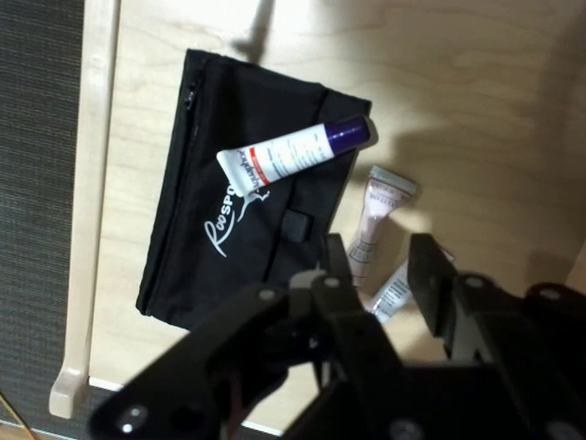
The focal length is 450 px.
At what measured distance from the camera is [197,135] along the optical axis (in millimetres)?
242

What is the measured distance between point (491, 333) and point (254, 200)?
0.603ft

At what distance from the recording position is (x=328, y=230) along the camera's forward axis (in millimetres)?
275

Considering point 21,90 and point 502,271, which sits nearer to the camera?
point 502,271

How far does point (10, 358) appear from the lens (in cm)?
128.0

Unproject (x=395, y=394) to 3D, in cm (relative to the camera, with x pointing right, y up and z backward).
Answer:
(1.8, -3.0, -7.6)

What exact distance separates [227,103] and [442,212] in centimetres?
13.8

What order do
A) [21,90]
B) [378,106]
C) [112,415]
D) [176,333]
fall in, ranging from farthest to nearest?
[21,90] → [176,333] → [378,106] → [112,415]

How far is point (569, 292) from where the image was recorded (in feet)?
0.391

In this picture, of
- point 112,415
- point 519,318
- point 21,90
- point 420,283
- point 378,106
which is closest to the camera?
point 112,415

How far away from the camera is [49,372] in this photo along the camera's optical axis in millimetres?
1281

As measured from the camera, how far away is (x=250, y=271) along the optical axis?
0.275m

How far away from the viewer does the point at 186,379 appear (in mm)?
89

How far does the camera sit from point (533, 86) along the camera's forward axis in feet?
0.771

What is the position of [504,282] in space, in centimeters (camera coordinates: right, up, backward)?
(13.0, -3.8, -27.5)

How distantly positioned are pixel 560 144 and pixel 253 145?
168mm

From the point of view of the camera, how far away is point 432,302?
0.144 m

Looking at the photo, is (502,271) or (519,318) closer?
(519,318)

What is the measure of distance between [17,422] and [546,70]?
1646 mm

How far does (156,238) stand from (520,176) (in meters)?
0.213

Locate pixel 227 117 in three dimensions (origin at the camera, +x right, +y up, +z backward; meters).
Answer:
(-0.035, 0.055, -0.241)

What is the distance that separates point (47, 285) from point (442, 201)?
3.887 ft
